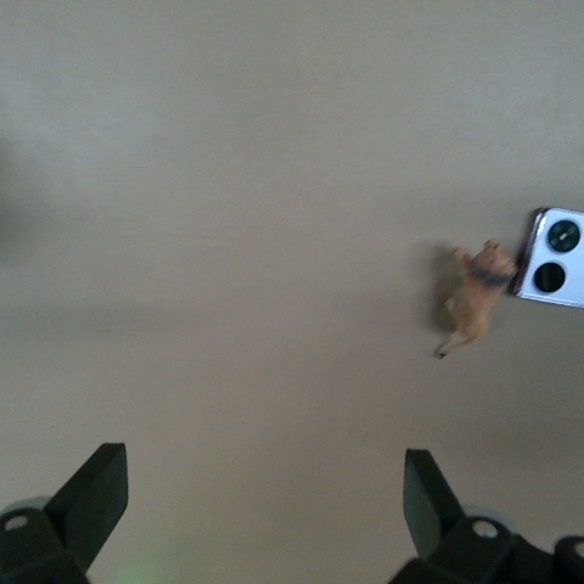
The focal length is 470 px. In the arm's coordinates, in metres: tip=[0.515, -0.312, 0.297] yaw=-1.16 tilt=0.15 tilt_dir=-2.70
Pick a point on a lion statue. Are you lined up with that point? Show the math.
Lion statue: at (473, 296)
Where the gripper would land: (283, 289)
Offset right in the image: about 0.166 m
Offset up in the image: about 0.002 m
Image right, in the arm's axes = (cos(yaw), sin(yaw)) = (cos(-1.16), sin(-1.16)) = (0.399, -0.917)
Image up, in the arm's axes = (-sin(yaw), cos(yaw)) = (0.917, 0.399)
Move = offset right * image right + offset up * image up = 0.166 * (0.399, -0.917) + 0.002 * (0.917, 0.399) = (0.068, -0.151) m
New position = tip + move = (0.515, -0.312) + (0.068, -0.151) = (0.583, -0.463) m
Length of the move = sqrt(0.068^2 + (-0.151)^2) = 0.166 m
Lined up (within 0.02 m)? 0.166 >= 0.02, so no
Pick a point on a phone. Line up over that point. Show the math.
Phone: at (565, 259)
Where the gripper would land: (283, 289)
Offset right in the image: about 0.261 m
Offset up in the image: about 0.027 m
Image right, in the arm's axes = (cos(yaw), sin(yaw)) = (cos(-1.16), sin(-1.16)) = (0.399, -0.917)
Image up, in the arm's axes = (-sin(yaw), cos(yaw)) = (0.917, 0.399)
Move = offset right * image right + offset up * image up = 0.261 * (0.399, -0.917) + 0.027 * (0.917, 0.399) = (0.129, -0.229) m
New position = tip + move = (0.515, -0.312) + (0.129, -0.229) = (0.644, -0.541) m
Length of the move = sqrt(0.129^2 + (-0.229)^2) = 0.263 m
Lined up before moving (within 0.02 m)? 0.263 >= 0.02, so no
